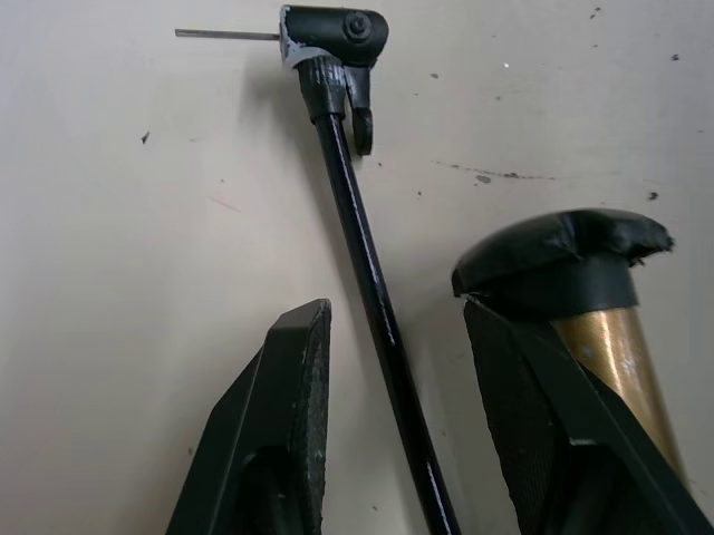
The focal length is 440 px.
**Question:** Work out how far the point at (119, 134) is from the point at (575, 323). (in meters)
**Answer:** 0.145

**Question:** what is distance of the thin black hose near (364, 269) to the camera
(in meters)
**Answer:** 0.115

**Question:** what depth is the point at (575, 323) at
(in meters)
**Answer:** 0.086

